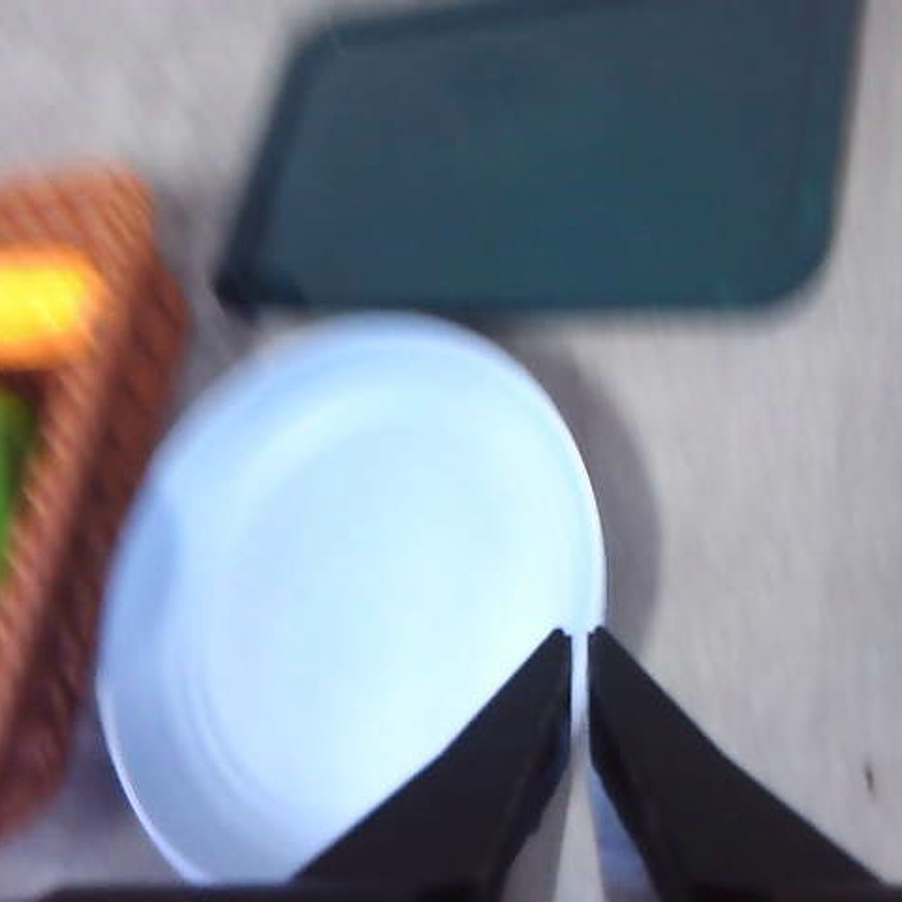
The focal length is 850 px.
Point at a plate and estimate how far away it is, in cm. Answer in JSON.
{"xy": [361, 530], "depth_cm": 32.0}
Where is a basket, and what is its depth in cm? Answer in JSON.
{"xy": [27, 637], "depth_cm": 29.2}
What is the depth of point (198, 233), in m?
0.403
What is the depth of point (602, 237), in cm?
31.1
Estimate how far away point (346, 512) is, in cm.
32.6
